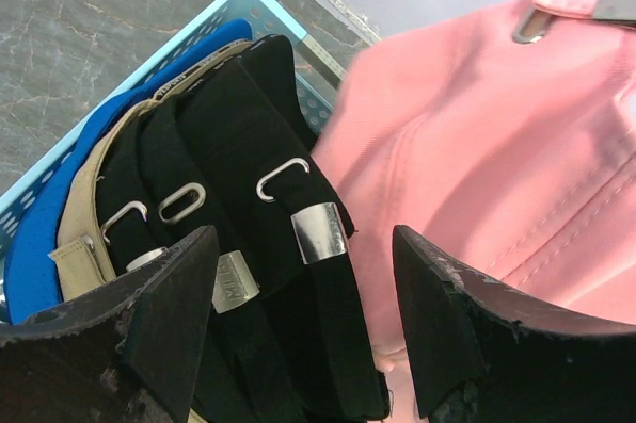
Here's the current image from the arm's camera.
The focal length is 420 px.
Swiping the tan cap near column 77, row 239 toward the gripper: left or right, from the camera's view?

Right

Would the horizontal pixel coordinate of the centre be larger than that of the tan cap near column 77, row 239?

Yes

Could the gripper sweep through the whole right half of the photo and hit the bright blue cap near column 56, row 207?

No

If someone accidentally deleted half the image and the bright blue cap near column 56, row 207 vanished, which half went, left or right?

Left

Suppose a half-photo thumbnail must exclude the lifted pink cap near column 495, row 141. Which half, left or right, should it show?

Left

